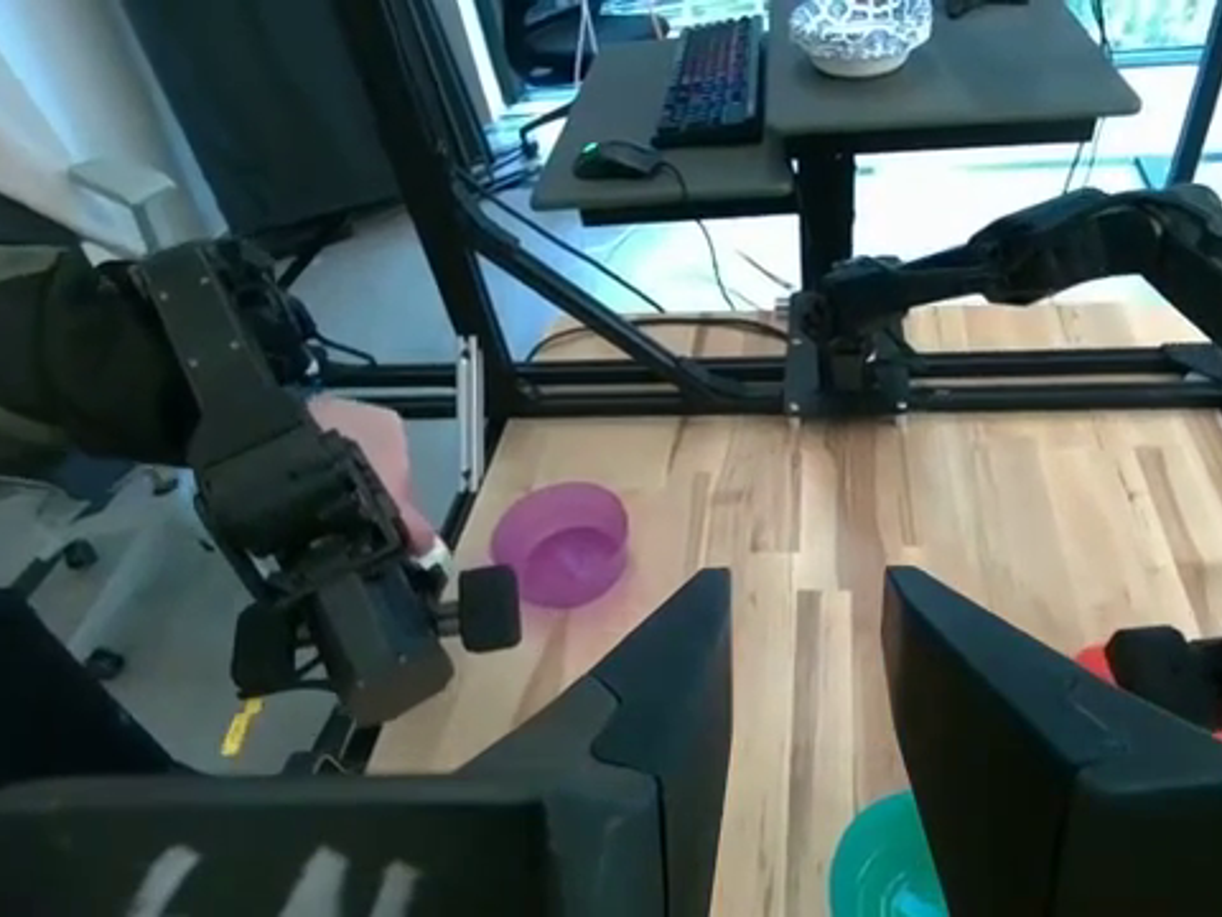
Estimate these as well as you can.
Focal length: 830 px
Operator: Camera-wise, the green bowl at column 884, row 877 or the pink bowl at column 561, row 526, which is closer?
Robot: green bowl
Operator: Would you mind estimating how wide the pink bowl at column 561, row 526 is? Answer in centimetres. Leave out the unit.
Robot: 11.6
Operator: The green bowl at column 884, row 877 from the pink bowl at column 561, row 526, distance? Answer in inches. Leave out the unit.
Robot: 16.4
